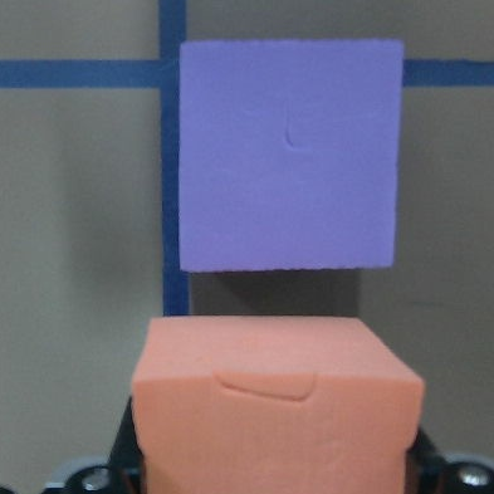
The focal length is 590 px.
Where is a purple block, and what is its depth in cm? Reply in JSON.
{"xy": [289, 121], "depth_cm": 15.2}
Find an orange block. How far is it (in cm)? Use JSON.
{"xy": [275, 422], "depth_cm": 12.3}
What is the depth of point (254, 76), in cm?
15.1
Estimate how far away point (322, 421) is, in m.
0.123
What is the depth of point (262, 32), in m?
0.208
